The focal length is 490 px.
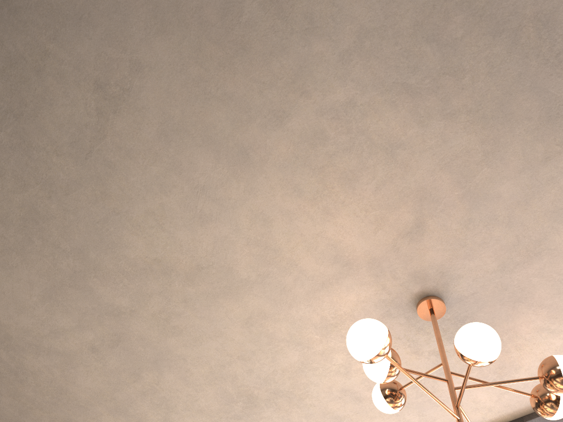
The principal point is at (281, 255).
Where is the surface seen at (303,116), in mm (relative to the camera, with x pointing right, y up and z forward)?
(110, 709, 2470)

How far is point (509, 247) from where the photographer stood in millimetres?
2728

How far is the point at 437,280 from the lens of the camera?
2.89 m

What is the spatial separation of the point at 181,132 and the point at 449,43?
139 centimetres

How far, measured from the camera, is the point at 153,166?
2.70m

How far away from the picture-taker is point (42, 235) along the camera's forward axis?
3.02 meters

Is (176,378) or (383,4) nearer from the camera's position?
(383,4)

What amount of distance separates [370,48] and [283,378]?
7.29 feet

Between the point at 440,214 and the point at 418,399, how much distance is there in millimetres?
1445

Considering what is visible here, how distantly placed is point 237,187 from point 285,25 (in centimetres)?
86

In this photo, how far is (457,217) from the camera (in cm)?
267

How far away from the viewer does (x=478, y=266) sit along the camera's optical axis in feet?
9.22

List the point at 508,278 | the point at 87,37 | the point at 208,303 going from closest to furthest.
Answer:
the point at 87,37 < the point at 508,278 < the point at 208,303

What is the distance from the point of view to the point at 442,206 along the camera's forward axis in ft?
8.67

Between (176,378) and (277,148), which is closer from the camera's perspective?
(277,148)

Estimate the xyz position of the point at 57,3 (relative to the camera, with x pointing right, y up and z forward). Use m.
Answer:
(-1.07, 1.20, 2.32)

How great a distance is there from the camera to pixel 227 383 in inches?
139

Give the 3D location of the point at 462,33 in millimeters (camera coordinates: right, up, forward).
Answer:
(821, 1005, 2201)

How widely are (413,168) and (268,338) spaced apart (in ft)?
4.80

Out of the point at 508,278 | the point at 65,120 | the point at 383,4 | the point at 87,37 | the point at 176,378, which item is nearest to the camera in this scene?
the point at 383,4

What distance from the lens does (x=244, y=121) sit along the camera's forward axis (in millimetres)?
2516

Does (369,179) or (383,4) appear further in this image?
(369,179)

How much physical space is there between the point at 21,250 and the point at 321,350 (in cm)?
205
